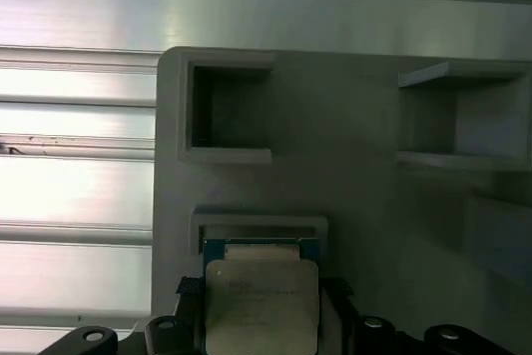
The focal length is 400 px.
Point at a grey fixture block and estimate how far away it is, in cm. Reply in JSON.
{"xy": [468, 112], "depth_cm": 16.6}
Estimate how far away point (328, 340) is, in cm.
12.8
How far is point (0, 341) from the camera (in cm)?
18.2
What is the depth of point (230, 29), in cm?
17.8
